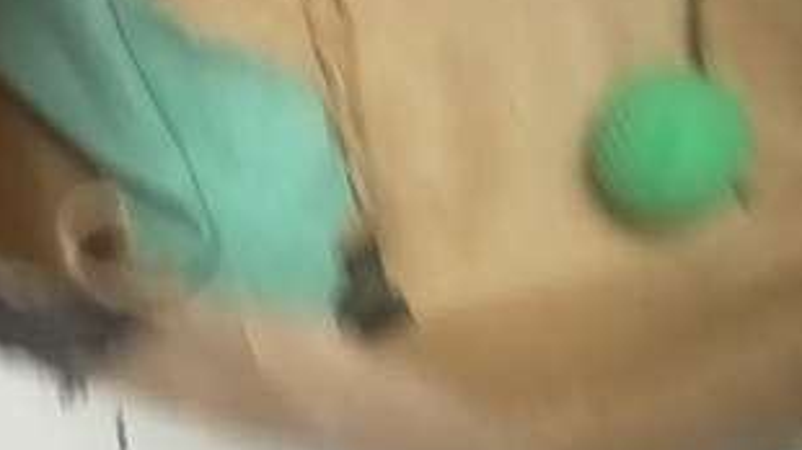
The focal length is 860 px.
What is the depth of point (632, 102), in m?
0.235
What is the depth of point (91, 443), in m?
0.235
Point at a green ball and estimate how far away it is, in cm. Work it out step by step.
Location: (673, 133)
Opposite edges: (591, 147), (748, 147)
Apparent span = 748 - 591 = 157 px
Physical span ≈ 4.3 cm
Distance = focal length × physical span / apparent span = 860 × 4.3 / 157 = 23.6 cm
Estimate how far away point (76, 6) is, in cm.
21.4
